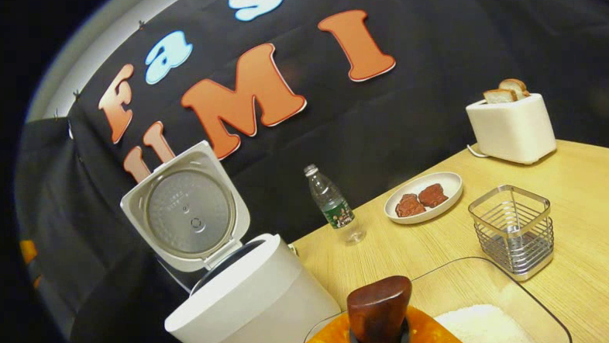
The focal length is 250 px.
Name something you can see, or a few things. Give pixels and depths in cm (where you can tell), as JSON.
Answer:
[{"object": "open rice cooker", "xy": [251, 303], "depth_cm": 23.1}, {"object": "table", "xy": [607, 224]}]

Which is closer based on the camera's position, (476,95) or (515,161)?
(515,161)

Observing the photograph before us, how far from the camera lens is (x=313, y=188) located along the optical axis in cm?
56.3

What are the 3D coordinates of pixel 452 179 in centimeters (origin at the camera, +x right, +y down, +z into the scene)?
(35.5, 1.6, 52.4)

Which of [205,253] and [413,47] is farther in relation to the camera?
[413,47]

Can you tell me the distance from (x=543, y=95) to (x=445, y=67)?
1.271 feet

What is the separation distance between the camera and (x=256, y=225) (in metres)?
0.867

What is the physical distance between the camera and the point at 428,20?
63.8 centimetres

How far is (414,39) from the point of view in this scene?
2.180 ft

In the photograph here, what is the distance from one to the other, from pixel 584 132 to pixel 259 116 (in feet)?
3.595

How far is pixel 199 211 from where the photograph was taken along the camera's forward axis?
48.9 centimetres

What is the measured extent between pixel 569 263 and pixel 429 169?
615 millimetres

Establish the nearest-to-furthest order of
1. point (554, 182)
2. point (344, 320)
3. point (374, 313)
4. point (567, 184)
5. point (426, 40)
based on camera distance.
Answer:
point (374, 313) < point (344, 320) < point (567, 184) < point (554, 182) < point (426, 40)

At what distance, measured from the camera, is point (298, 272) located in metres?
0.275

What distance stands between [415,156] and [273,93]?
519 mm

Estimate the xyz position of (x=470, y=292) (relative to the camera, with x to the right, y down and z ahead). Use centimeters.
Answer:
(19.5, 17.0, 21.7)

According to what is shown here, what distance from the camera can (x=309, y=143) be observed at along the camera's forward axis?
782 mm

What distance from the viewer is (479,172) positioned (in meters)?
0.501
